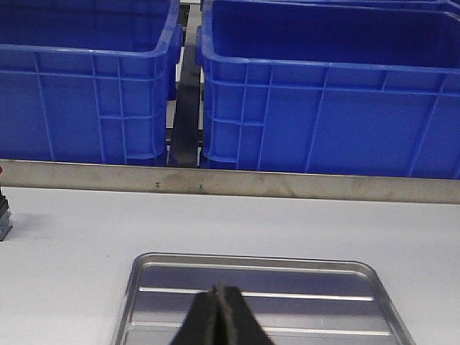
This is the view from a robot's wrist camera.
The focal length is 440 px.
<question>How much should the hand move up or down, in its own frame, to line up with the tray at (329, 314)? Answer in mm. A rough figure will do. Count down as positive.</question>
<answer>157</answer>
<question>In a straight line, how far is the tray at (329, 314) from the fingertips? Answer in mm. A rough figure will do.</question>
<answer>297</answer>
